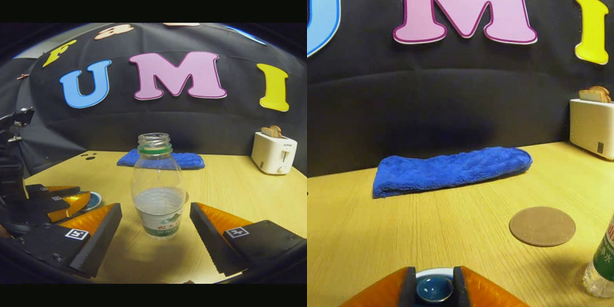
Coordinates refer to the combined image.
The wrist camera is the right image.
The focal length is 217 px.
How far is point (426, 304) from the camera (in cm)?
10.4
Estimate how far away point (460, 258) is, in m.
0.234
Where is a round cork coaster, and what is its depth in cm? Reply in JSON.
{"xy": [542, 226], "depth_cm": 25.7}
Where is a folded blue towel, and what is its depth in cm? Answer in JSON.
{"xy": [450, 169], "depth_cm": 48.0}
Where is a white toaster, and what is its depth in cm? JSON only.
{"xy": [600, 125], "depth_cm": 40.5}
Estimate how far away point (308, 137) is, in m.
0.496
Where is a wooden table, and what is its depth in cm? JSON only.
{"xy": [347, 245], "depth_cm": 27.9}
